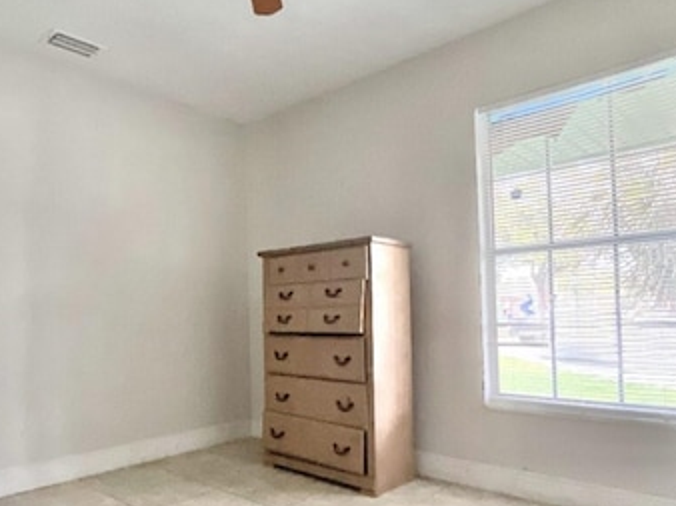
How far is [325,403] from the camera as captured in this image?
270 centimetres

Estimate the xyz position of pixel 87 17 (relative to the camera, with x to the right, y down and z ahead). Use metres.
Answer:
(-1.32, -1.21, 2.48)

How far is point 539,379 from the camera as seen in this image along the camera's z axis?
8.55 feet

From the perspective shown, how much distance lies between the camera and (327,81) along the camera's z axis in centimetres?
343

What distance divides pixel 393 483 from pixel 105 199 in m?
2.46

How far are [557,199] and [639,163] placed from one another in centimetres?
36

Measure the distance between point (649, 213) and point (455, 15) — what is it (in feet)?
4.52

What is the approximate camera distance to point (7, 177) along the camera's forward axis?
256 cm

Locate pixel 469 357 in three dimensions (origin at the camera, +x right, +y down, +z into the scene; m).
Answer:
(0.70, 0.60, 2.78)

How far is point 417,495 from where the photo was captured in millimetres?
2509

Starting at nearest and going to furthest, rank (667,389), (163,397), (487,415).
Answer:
1. (667,389)
2. (487,415)
3. (163,397)

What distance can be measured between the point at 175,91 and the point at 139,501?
2653 mm

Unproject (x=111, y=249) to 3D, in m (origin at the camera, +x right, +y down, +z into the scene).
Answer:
(-1.51, -0.02, 3.03)

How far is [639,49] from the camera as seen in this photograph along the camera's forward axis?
8.20ft

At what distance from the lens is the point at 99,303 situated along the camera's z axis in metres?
2.92

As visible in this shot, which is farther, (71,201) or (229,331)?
(229,331)

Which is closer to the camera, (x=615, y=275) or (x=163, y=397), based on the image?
(x=615, y=275)

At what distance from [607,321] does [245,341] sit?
2476 millimetres

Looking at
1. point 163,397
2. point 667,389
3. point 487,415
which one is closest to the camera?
point 667,389

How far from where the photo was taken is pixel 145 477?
2660 mm

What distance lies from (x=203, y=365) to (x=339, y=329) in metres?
1.37

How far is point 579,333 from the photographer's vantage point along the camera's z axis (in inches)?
99.5
